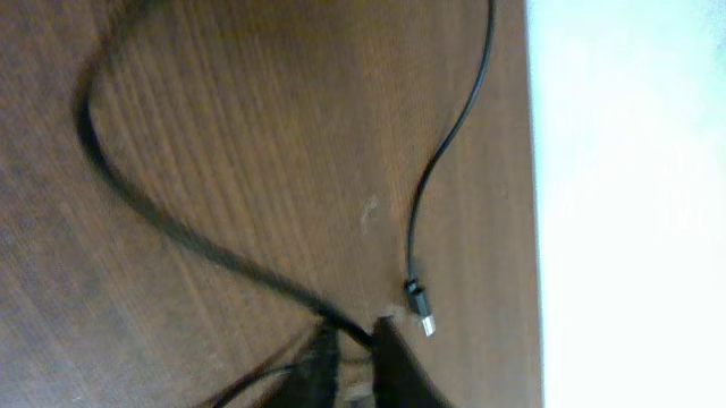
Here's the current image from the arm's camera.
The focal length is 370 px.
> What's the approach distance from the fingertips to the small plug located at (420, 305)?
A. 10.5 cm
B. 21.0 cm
A
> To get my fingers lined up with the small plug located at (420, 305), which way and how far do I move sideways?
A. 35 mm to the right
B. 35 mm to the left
A
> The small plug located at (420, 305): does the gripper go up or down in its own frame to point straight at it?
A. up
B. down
B
